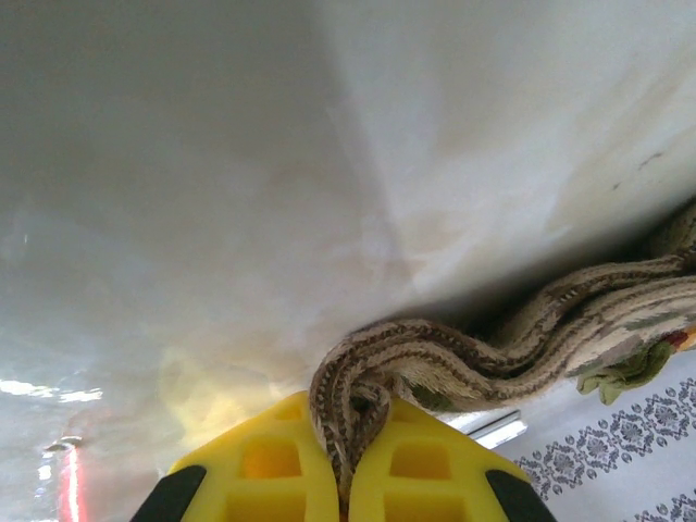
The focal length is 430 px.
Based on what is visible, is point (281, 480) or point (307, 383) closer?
point (281, 480)

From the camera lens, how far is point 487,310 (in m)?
0.098

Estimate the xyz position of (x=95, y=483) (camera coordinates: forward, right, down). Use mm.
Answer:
(93, -54, 48)

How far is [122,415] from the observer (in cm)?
7.0

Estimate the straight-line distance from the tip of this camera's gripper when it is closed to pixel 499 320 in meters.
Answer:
0.044

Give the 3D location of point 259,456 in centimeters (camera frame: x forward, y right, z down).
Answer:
(7.1, -1.4, 3.2)

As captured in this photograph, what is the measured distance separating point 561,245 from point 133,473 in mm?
105

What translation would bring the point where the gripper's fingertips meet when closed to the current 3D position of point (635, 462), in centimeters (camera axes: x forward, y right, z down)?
(57.4, 46.5, 27.8)

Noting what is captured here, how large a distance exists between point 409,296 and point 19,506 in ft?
0.293

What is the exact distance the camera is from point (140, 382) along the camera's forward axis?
0.063m

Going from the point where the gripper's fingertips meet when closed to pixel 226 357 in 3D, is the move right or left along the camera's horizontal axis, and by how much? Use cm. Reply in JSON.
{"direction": "left", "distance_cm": 1.9}

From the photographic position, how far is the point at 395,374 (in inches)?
3.40

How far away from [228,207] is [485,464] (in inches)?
2.12

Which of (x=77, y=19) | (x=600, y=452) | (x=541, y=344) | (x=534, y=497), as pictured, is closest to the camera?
(x=77, y=19)

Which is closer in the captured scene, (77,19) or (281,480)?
(77,19)

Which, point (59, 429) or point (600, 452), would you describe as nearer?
point (59, 429)

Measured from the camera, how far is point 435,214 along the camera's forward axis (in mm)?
56

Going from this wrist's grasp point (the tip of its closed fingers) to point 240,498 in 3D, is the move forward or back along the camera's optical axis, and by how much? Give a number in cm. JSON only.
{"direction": "back", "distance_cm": 3.5}

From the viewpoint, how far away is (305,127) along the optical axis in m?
0.037

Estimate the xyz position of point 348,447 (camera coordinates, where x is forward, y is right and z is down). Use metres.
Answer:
(0.069, 0.001, 0.030)

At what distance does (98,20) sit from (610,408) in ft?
2.834

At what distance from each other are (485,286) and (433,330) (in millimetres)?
14

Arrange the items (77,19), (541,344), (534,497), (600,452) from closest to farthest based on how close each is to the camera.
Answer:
(77,19)
(534,497)
(541,344)
(600,452)

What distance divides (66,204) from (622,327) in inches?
4.23

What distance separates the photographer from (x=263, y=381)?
81 millimetres

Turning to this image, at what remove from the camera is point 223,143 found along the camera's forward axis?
3.5 cm

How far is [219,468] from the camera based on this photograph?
0.208 feet
